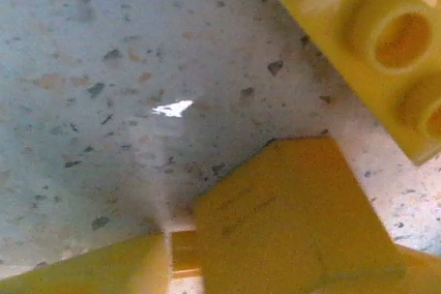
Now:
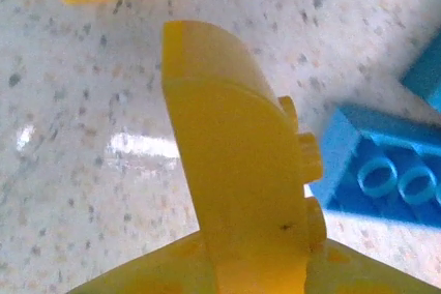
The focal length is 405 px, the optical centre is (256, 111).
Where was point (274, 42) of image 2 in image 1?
[433, 183]
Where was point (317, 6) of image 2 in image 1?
out of view
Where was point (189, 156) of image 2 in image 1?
moved
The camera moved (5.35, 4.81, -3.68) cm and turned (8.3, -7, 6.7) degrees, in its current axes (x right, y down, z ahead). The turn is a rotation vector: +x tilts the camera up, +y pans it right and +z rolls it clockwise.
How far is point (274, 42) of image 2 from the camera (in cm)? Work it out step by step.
Same point in image 1: (433, 183)
Lens distortion: small
Without the rotation = (433, 183) rotated by (-8.3, 7, -6.7) degrees = (515, 226)
Shift in x = 515 − 274 = 241 px
Pixels from centre = 515 − 256 = 259 px
Depth = (focal length × move right − pixels from centre × move ahead) ÷ shift = (405 × 5.35 − 259 × (-3.68)) ÷ 241 = (2166.75 − (-953.12)) ÷ 241 = 3119.87 ÷ 241 = 12.9 cm
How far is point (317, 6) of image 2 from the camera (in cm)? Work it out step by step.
Same point in image 1: out of view, so can't triangulate
Estimated depth ≈ 12.6 cm
